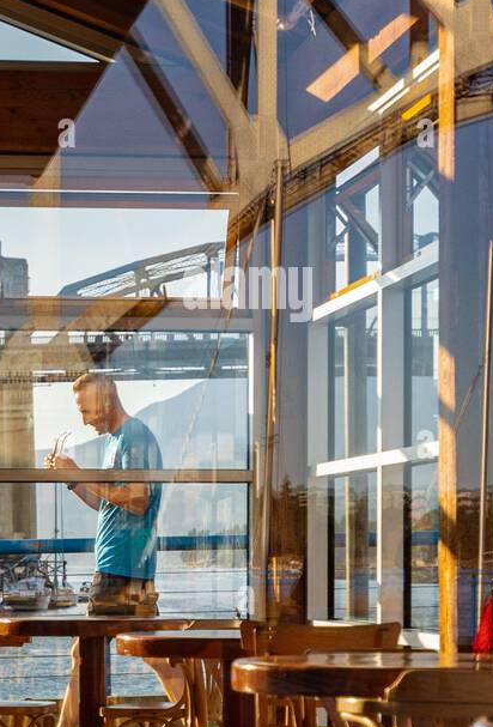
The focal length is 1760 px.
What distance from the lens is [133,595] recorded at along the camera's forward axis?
25.3 ft

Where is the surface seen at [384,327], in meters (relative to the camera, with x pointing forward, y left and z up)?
(6.58, -0.52, 0.13)

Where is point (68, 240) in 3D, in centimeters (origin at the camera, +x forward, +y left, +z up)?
(755, 76, 53)

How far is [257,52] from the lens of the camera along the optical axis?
7183 millimetres

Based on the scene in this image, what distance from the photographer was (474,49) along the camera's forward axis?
576 centimetres

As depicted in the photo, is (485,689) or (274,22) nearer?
(485,689)

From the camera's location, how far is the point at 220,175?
7520mm

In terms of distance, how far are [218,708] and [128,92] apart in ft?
8.54

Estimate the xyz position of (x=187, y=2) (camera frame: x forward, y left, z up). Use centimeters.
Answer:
(703, 24, 144)

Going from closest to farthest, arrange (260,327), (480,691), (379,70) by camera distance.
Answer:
(480,691) < (379,70) < (260,327)

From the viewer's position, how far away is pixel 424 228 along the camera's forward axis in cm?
624

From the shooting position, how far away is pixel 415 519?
6.38 metres

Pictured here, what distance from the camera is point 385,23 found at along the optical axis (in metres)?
6.33

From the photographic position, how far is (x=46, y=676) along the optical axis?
7.57m

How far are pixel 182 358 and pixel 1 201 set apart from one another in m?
1.04

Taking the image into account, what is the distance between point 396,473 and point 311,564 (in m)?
0.94

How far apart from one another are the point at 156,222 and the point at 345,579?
1758 millimetres

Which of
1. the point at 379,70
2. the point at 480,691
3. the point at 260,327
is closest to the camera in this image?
the point at 480,691

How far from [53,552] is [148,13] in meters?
2.37

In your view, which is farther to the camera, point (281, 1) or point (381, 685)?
point (281, 1)

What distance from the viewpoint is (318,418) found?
723 centimetres

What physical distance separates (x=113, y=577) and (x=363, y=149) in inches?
89.1

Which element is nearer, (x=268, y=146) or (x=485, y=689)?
(x=485, y=689)
